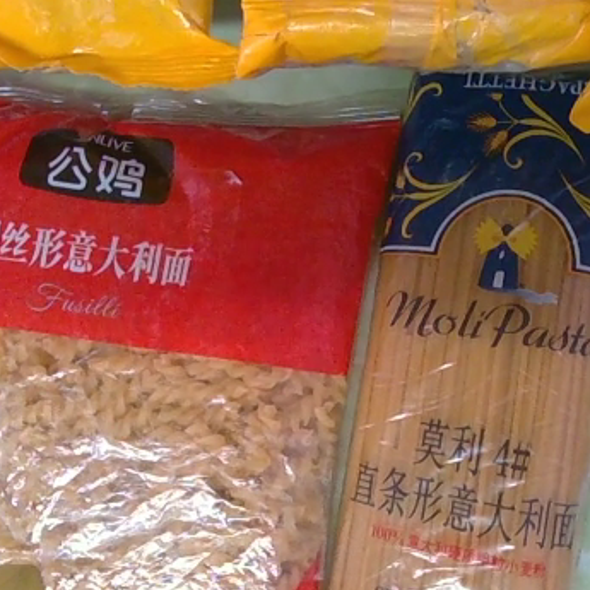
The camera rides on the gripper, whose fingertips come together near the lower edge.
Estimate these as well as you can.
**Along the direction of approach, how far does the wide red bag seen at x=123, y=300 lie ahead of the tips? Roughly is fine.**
approximately 0.13 m

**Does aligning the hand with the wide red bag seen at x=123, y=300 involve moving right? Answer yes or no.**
no

